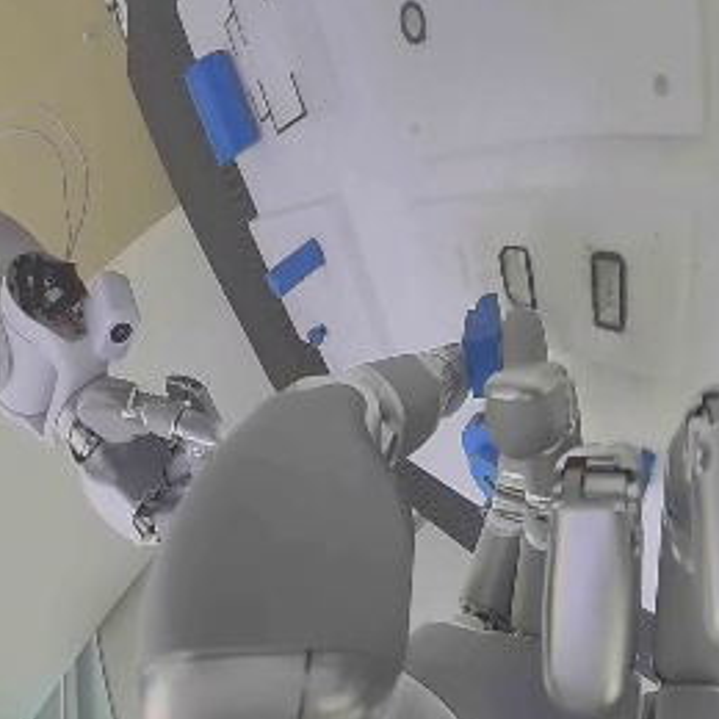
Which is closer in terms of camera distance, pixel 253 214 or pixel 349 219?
pixel 349 219

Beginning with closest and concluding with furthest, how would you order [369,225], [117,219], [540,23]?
[540,23]
[369,225]
[117,219]

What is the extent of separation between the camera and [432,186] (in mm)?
147

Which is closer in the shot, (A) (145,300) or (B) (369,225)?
(B) (369,225)

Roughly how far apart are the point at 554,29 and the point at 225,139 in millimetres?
214

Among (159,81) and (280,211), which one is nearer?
(280,211)

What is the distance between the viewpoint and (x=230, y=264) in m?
0.52

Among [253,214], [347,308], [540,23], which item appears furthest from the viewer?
[253,214]

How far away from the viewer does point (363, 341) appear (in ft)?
0.90

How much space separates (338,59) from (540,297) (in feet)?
0.40

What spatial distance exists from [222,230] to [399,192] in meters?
0.37

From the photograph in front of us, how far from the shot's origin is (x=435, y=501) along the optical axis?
0.39 m

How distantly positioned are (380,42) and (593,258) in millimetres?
100

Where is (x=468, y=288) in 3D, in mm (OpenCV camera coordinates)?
(47, -26, 159)

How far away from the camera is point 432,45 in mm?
108

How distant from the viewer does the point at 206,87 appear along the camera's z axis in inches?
8.55

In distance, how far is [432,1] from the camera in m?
0.10

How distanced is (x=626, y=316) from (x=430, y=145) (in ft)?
0.28

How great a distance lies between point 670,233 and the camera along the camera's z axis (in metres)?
0.08

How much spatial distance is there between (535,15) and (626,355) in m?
0.09

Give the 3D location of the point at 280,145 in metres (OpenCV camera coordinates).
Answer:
(-0.054, -0.111, 0.234)

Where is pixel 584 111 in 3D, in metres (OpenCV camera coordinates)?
(0.056, -0.055, 0.080)

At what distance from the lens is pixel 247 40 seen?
176 millimetres
